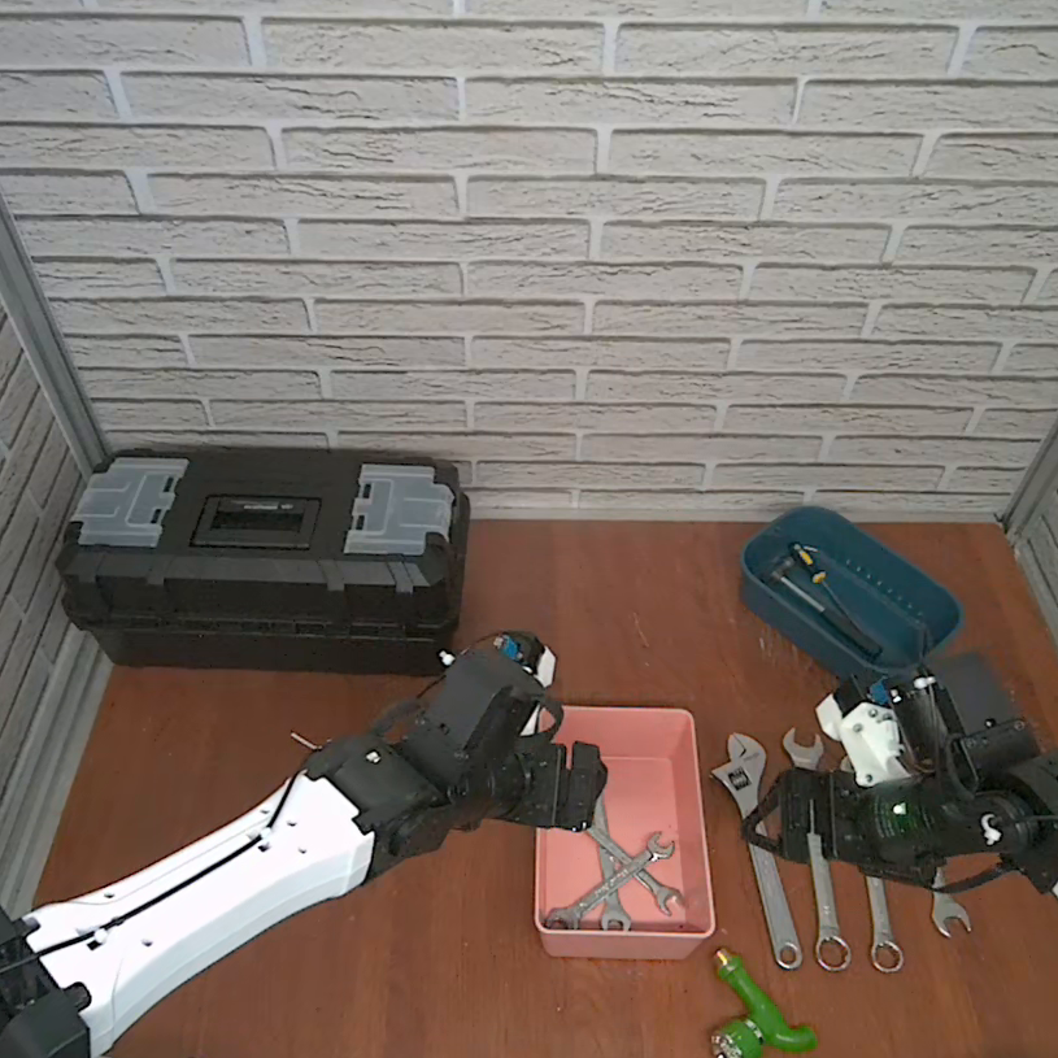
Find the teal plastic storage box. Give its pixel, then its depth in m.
(876, 621), 1.142 m
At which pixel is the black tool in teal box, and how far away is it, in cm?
(799, 566), 117.0 cm
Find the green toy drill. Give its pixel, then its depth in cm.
(738, 1046), 79.2 cm
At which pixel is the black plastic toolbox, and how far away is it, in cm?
(368, 560), 93.0 cm
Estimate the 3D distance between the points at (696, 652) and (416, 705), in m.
0.542
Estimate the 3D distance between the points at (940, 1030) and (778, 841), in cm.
32.2
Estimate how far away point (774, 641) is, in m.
1.107
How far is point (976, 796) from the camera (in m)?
0.559
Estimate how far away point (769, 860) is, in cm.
92.7
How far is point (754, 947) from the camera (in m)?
0.879
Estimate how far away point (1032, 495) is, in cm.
120.9
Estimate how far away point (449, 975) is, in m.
0.866
